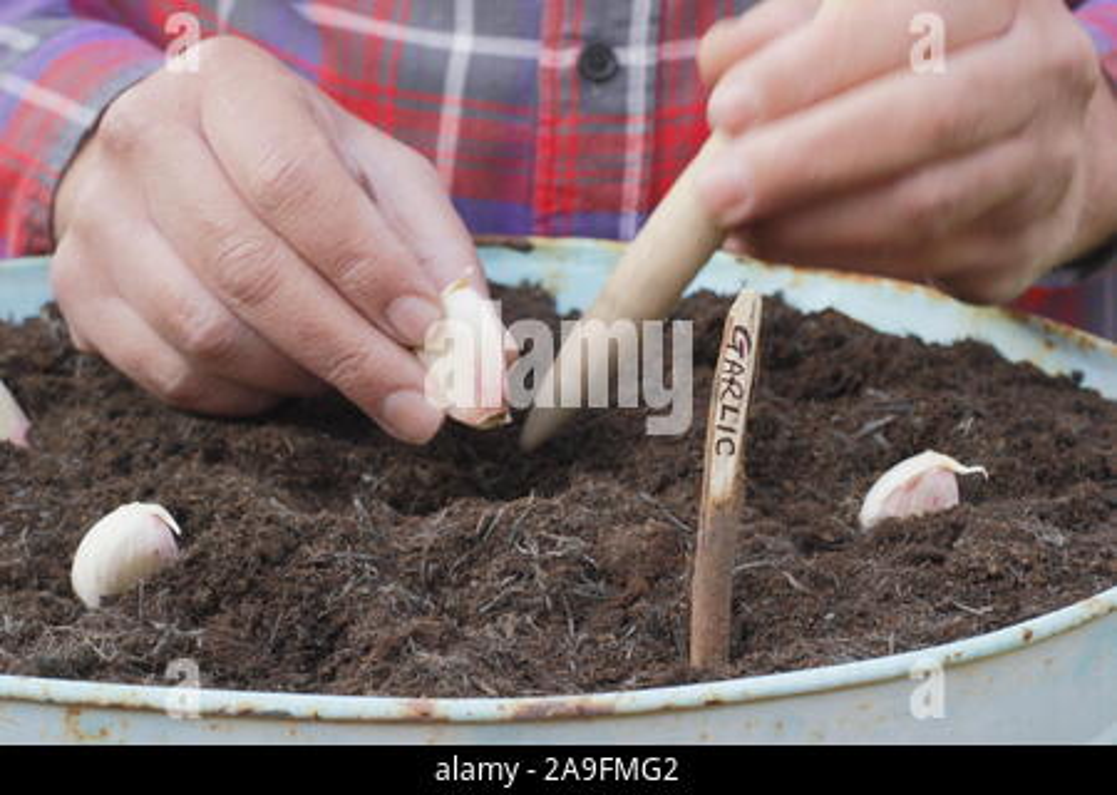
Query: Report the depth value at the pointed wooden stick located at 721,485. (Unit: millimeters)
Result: 556
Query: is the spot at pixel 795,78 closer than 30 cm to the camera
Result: No
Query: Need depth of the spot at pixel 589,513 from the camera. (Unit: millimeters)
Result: 627
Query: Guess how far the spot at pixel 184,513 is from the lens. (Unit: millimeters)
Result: 639
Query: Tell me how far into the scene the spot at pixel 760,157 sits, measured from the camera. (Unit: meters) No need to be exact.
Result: 0.62
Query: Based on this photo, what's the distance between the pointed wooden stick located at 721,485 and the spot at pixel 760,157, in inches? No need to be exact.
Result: 4
